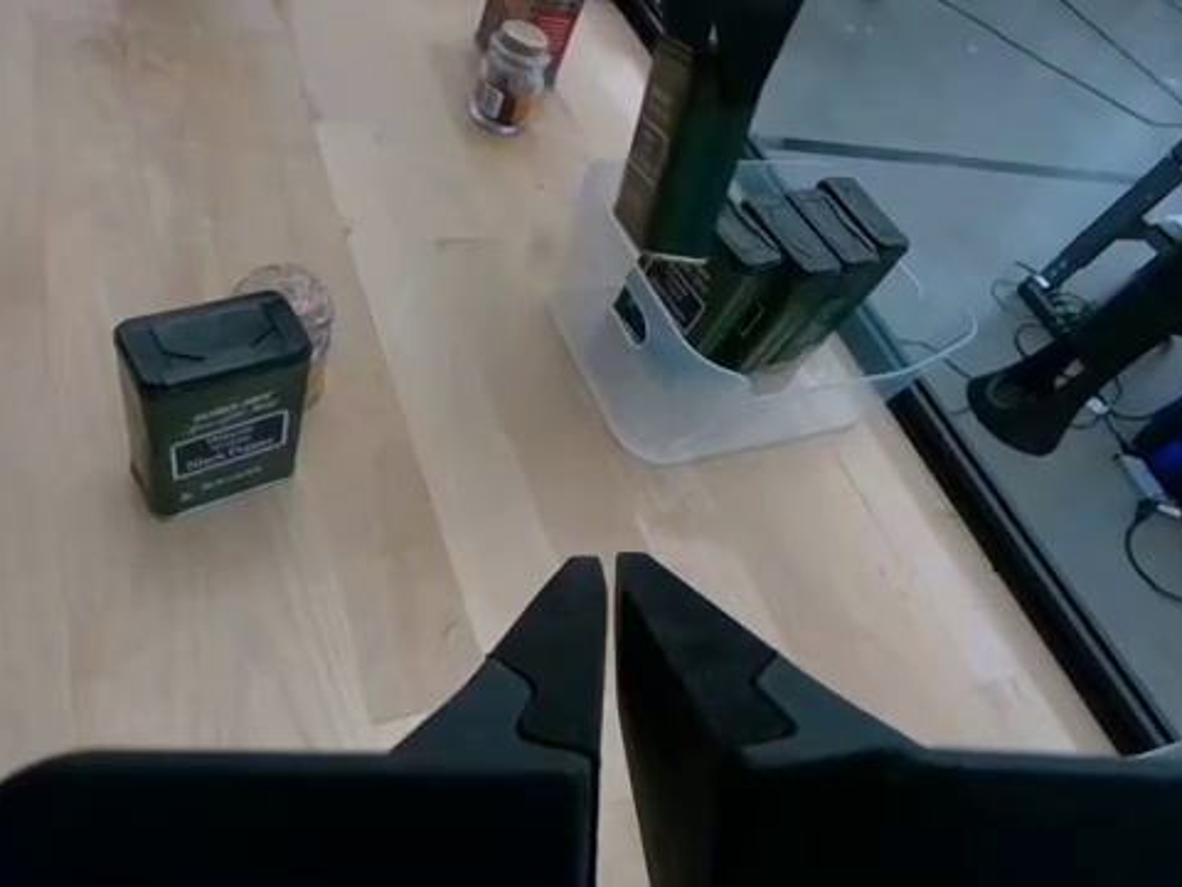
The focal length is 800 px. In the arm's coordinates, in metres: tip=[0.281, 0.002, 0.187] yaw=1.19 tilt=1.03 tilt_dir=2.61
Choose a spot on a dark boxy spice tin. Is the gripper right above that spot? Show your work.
Dark boxy spice tin: pixel (215, 358)
Spot straight below the gripper: (413, 857)
Error right in the picture ~ -0.087 m
Error up in the picture ~ 0.126 m
Picture right, in the arm's axes = (cos(yaw), sin(yaw)) = (cos(1.19), sin(1.19)) = (0.372, 0.928)
Picture up, in the arm's axes = (-sin(yaw), cos(yaw)) = (-0.928, 0.372)
Move = error right * picture right + error up * picture up = -0.087 * (0.372, 0.928) + 0.126 * (-0.928, 0.372) = (-0.149, -0.034) m
New position = tip + move = (0.281, 0.002) + (-0.149, -0.034) = (0.132, -0.032) m
Distance to move = sqrt((-0.149)**2 + (-0.034)**2) = 0.153 m
Lined up (within 0.02 m)? 0.153 >= 0.02, so no
